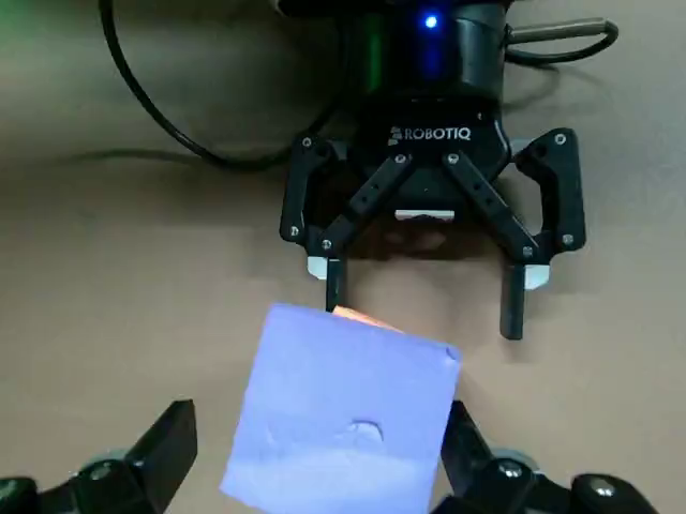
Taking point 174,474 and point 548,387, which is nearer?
point 174,474

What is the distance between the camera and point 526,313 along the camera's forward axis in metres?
0.234

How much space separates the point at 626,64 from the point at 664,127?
0.146ft

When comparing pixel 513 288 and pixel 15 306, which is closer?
pixel 513 288

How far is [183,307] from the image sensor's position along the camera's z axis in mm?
267

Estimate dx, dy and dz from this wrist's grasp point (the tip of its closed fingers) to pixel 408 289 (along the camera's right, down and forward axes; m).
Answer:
(0.047, -0.036, 0.091)

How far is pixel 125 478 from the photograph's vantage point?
94mm

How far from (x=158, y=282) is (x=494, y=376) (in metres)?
0.217

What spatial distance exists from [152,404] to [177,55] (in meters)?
0.242

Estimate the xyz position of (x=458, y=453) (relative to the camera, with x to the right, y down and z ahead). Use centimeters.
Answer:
(3.2, 5.6, 11.8)

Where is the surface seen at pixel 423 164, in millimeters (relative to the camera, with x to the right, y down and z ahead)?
(38, -45, 196)

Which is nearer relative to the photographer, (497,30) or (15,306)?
(497,30)

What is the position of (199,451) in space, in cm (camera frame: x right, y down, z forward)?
(-8.8, 11.7, 25.1)

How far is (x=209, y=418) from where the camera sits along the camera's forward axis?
0.253m

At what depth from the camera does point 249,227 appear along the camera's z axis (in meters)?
0.268

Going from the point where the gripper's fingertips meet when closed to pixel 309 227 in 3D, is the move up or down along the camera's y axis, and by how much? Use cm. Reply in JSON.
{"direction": "up", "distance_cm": 7.0}

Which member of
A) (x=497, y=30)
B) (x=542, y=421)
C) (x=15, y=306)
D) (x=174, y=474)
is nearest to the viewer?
(x=174, y=474)

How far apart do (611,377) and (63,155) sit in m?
0.383

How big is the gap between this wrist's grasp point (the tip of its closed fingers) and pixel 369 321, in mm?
44

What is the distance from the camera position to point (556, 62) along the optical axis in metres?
0.252

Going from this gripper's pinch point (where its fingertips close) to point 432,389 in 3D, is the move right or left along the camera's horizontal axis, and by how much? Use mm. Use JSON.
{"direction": "right", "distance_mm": 36}

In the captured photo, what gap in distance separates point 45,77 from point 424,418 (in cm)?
36.3

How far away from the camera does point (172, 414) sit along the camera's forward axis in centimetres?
12.7

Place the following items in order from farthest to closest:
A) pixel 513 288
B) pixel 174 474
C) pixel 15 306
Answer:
pixel 15 306
pixel 513 288
pixel 174 474

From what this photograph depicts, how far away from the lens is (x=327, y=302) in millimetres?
215

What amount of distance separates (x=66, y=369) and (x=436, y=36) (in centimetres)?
29.5

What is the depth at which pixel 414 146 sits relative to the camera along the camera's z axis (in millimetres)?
195
